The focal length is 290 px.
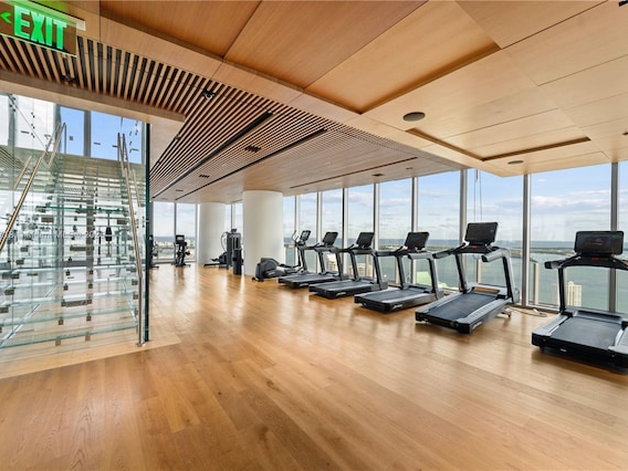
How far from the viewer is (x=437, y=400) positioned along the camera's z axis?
253 cm

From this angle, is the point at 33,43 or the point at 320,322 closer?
the point at 33,43

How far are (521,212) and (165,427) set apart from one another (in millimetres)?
7111

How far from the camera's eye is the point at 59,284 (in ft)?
14.5

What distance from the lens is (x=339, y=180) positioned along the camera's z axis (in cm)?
862

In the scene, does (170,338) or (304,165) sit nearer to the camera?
(170,338)

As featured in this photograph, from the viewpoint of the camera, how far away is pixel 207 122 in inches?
176

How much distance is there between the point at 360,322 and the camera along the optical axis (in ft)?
15.8

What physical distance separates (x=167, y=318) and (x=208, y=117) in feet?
10.9

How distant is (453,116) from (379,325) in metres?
3.19

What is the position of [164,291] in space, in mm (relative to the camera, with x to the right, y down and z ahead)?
(-3721, 1389, 7331)

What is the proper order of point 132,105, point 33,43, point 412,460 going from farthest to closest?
point 132,105
point 33,43
point 412,460

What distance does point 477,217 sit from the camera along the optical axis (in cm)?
684

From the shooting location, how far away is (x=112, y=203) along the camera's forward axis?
6.01m

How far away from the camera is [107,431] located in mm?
2106

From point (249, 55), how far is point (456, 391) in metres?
3.59

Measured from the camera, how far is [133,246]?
166 inches

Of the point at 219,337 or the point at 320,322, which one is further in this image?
the point at 320,322

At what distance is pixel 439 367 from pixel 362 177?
582 cm

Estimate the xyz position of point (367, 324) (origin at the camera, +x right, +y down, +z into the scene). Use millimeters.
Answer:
(869, 1435, 4713)

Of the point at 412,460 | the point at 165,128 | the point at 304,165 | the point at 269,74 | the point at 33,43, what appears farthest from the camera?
the point at 304,165

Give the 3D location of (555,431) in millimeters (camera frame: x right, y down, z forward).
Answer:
(1769, 1436, 2121)

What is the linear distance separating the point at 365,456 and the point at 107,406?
2091 mm
